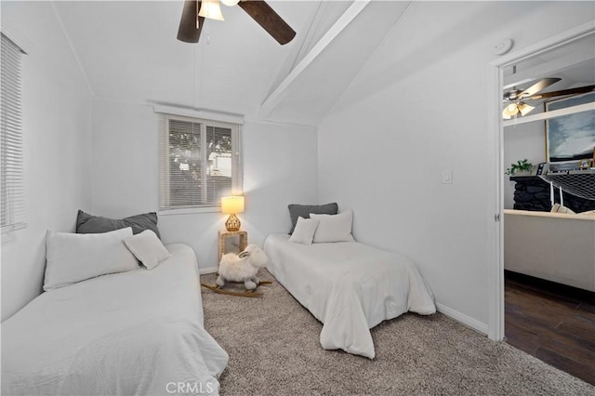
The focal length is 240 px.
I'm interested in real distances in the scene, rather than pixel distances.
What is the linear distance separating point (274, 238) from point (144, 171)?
72.0 inches

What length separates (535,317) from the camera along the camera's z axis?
207 centimetres

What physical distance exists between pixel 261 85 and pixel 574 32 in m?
2.70

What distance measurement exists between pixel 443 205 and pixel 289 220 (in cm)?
221

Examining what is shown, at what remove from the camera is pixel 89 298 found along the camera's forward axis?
142 centimetres

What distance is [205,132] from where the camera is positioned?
10.7 ft

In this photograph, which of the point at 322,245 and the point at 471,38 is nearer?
the point at 471,38

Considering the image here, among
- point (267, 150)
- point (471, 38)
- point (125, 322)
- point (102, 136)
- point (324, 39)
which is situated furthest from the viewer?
point (267, 150)

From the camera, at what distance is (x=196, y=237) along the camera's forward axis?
10.4 feet

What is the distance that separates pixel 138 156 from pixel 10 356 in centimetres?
237

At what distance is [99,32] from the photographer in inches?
84.6

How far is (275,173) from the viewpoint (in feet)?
12.1

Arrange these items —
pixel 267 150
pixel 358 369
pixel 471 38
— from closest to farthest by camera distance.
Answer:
pixel 358 369 < pixel 471 38 < pixel 267 150

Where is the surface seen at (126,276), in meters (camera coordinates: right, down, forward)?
(-1.28, 0.59, 1.77)

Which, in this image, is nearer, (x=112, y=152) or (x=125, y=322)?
(x=125, y=322)

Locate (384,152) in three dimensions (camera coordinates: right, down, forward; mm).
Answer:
(987, -512, 2682)

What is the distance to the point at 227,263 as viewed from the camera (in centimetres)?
252

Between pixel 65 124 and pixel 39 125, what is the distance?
1.50 ft

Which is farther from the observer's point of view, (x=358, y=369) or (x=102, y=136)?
(x=102, y=136)

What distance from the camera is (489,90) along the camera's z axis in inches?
69.2

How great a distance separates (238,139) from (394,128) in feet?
6.94

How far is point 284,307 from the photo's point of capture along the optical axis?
2.27 meters

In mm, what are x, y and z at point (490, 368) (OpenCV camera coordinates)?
(1214, 1073, 1486)
